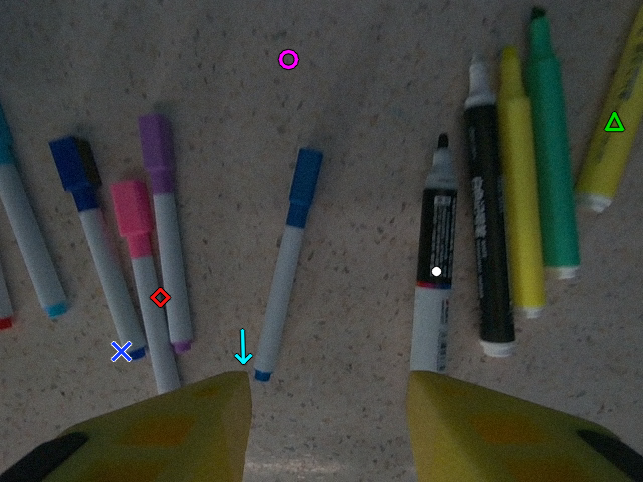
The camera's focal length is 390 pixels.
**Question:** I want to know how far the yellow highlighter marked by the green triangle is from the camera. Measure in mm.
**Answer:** The distance from the camera to the yellow highlighter marked by the green triangle is 174mm.

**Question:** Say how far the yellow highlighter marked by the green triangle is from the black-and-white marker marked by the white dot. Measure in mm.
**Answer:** The black-and-white marker marked by the white dot lies at a distance from the yellow highlighter marked by the green triangle of about 105mm.

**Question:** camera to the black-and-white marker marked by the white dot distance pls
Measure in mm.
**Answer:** From the look of it, the black-and-white marker marked by the white dot is 173mm from the camera.

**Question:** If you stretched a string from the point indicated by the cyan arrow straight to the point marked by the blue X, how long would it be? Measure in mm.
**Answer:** The Euclidean distance from the point indicated by the cyan arrow to the point marked by the blue X measures 59mm.

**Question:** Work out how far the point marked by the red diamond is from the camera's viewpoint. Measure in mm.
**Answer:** Measured from the camera, the point marked by the red diamond is 180mm away.

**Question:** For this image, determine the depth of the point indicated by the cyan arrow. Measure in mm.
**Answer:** The point indicated by the cyan arrow is at a depth of 187mm.

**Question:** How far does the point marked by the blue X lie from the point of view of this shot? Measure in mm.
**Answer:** Relative to the camera, the point marked by the blue X sits at a depth of 186mm.

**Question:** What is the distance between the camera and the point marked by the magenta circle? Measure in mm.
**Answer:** From the lens, the point marked by the magenta circle is about 183mm away.

